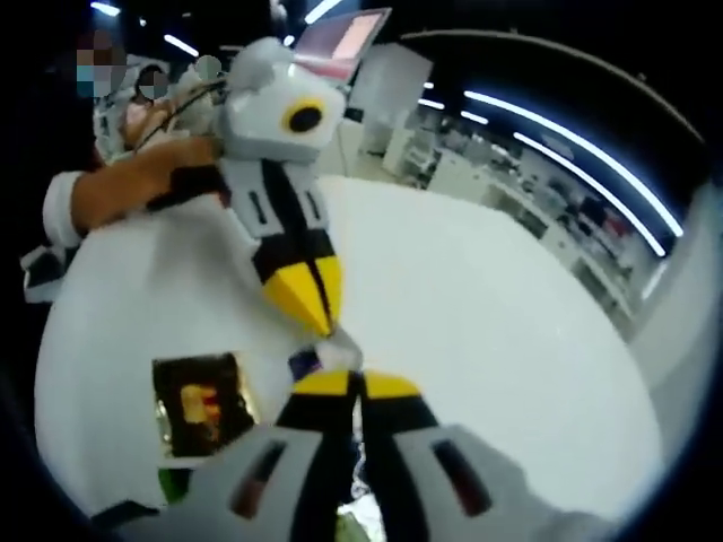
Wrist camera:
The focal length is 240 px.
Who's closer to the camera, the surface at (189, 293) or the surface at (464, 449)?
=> the surface at (464, 449)
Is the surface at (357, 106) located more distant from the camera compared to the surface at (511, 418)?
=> yes
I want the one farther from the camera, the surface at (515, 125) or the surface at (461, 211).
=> the surface at (515, 125)
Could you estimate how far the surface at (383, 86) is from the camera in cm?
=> 334.9 cm
